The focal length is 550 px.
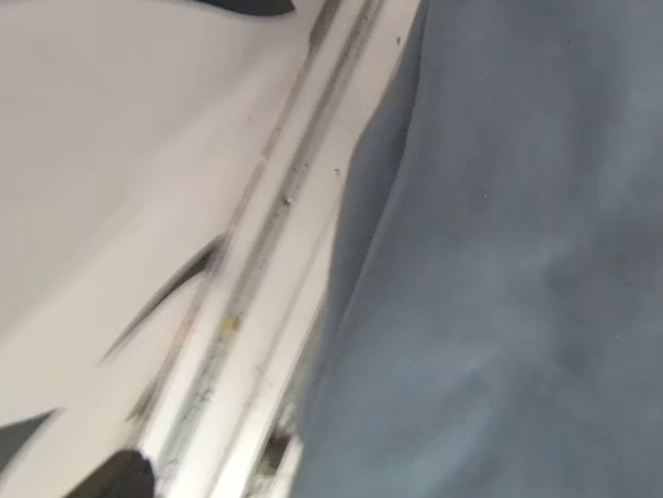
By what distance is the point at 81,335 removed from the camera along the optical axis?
0.180 m

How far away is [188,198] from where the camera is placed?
0.199 meters

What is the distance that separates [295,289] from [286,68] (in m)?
0.085

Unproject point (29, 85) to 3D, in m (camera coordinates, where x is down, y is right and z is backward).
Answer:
(-0.031, -0.059, -0.116)

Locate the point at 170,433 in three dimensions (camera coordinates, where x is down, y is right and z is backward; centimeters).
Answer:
(6.7, -6.2, -24.4)

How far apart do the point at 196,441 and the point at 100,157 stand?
0.441 ft

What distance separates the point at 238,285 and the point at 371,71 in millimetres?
101

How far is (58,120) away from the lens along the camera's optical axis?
128mm

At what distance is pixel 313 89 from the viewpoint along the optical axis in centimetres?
23.2

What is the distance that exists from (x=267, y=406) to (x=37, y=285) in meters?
0.113

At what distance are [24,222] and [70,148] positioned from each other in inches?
0.72

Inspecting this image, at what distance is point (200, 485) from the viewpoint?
0.244 metres

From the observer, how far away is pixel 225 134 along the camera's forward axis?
0.200 metres

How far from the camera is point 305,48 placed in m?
0.226

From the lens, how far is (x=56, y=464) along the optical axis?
0.667ft

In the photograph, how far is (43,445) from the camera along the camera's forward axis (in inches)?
7.48

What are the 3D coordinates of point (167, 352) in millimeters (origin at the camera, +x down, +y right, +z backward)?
(37, -64, -241)
